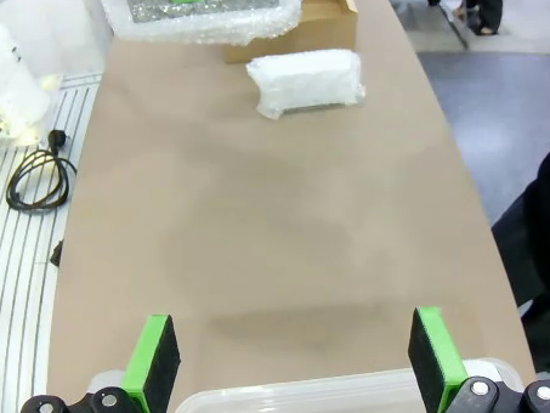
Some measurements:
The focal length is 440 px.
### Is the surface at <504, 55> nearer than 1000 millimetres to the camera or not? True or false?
False.

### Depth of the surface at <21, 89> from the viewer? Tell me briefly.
It's about 840 millimetres away.

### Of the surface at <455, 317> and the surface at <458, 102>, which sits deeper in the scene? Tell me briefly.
The surface at <458, 102> is the farther one.

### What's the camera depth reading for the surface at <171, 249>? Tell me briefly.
Roughly 573 millimetres.

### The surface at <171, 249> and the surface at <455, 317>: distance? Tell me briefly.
Roughly 371 millimetres in a straight line.

